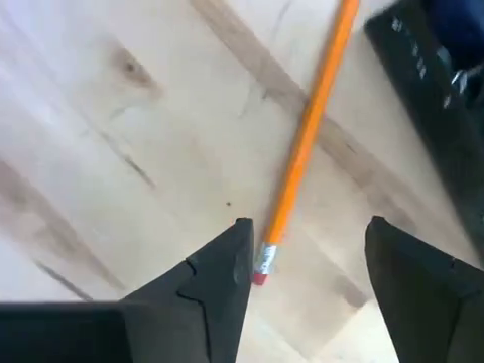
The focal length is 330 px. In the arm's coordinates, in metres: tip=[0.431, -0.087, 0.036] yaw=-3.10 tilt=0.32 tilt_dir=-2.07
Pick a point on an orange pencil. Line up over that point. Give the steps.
Orange pencil: pixel (307, 131)
Spot straight below the gripper: (291, 211)
Offset right in the picture ≈ 0.008 m
Offset up in the picture ≈ 0.038 m
Picture right, in the arm's axes = (cos(yaw), sin(yaw)) = (cos(-3.10), sin(-3.10)) = (-0.999, -0.042)
Picture up, in the arm's axes = (-sin(yaw), cos(yaw)) = (0.042, -0.999)
Move = offset right × picture right + offset up × picture up = 0.008 × (-0.999, -0.042) + 0.038 × (0.042, -0.999) = (-0.006, -0.038) m
Target = tip + move = (0.431, -0.087) + (-0.006, -0.038) = (0.425, -0.125) m
Length of the move = √((-0.006)² + (-0.038)²) = 0.038 m
Lined up before moving (within 0.02 m)? 0.038 ≥ 0.02, so no
